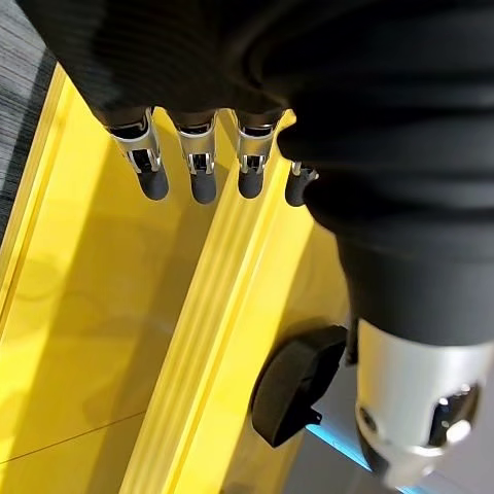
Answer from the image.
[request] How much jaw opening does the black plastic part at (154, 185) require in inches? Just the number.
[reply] 0.5
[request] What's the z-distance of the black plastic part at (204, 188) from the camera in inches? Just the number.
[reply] 7.0
